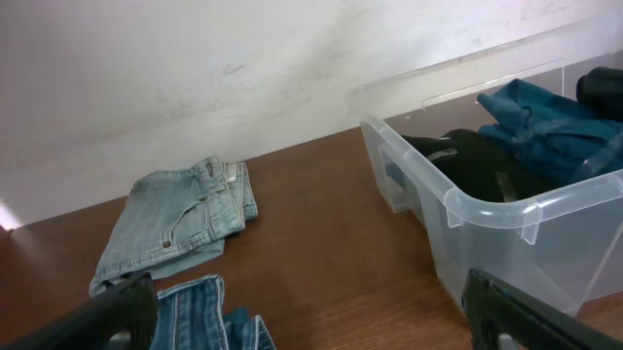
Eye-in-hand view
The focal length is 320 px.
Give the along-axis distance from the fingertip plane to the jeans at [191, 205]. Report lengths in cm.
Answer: 33.1 cm from the fingertips.
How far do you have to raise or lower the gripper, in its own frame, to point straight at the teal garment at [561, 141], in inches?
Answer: Move the gripper 1.0 in down.
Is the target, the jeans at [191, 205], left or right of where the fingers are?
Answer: Left!
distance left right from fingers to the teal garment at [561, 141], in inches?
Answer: Should be 9.0 in right.
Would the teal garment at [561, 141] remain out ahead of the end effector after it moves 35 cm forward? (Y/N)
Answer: N
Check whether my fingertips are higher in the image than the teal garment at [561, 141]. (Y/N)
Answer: N.
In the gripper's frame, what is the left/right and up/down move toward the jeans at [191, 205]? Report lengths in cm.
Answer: Move the gripper 18.1 cm left and 17.5 cm down.
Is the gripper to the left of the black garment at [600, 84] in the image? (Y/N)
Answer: Y
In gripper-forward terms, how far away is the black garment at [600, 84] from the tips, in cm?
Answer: 24.4 cm.
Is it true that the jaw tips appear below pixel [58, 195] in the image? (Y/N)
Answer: Y.
